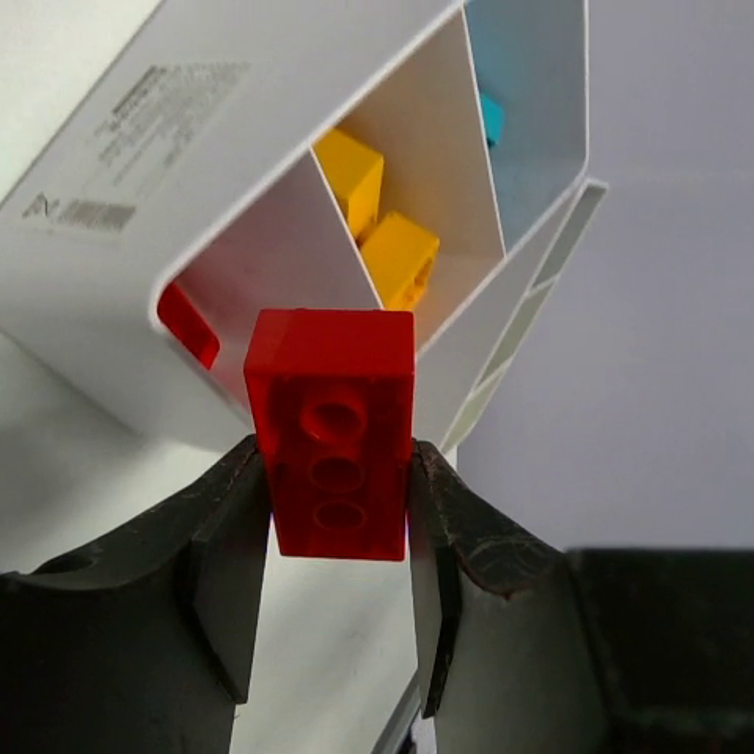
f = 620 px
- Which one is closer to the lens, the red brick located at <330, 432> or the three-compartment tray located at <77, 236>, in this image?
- The red brick is in front.
